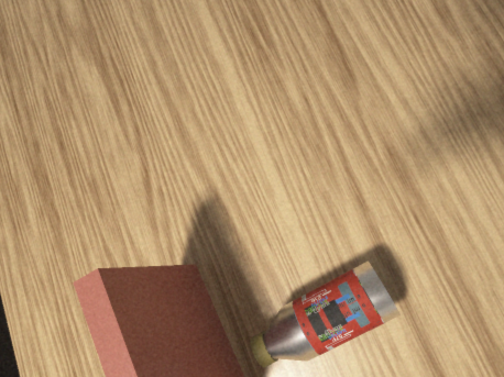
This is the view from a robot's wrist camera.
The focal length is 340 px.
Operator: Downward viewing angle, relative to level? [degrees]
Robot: around 70°
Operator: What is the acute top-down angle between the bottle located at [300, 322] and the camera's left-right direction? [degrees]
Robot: around 28°
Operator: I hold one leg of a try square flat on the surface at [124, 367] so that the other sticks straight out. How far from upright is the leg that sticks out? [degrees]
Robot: around 0°
